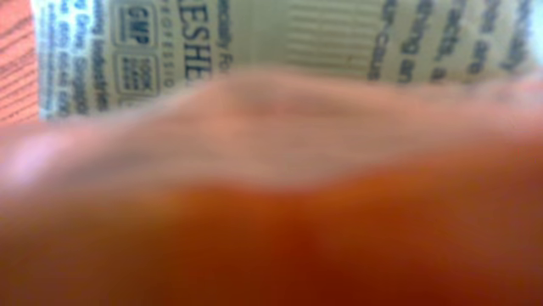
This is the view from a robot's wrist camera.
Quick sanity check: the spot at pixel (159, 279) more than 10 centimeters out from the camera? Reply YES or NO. NO
